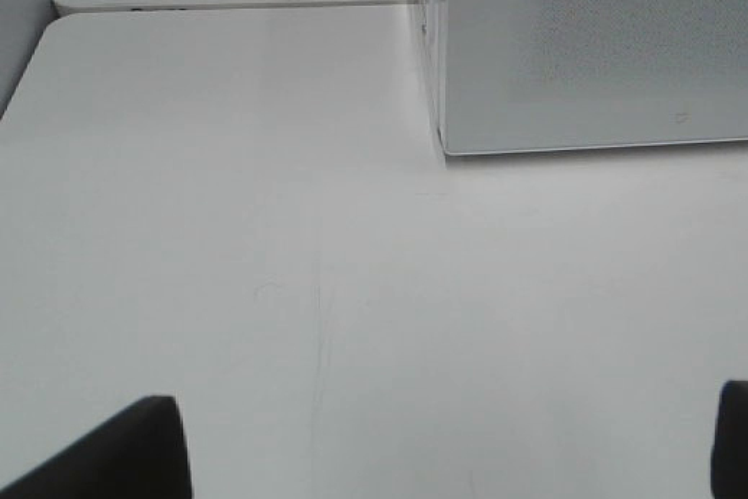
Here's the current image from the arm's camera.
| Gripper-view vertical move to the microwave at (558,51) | up |
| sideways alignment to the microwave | right by 7.0 cm |
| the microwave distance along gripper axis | 37.5 cm |
